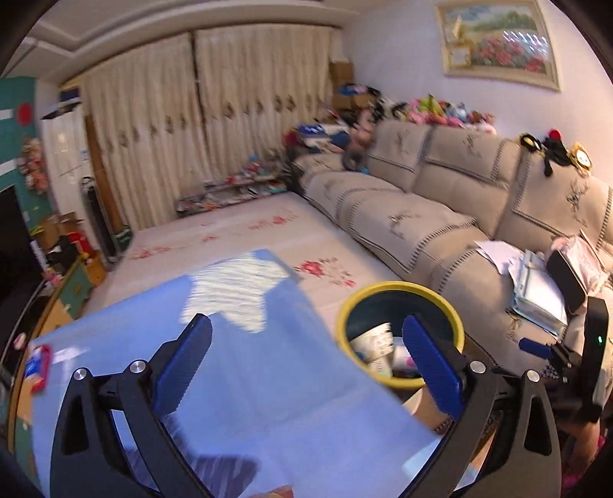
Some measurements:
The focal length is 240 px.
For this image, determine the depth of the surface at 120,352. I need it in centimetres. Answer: 26.3 centimetres.
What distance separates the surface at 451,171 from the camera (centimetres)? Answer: 123.7 centimetres.
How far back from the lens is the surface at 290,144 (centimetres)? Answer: 237.2 centimetres.
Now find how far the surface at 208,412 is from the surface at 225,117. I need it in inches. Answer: 109.0 inches.
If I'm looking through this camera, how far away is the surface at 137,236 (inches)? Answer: 79.4 inches.
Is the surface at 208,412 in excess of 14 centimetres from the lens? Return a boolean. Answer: True
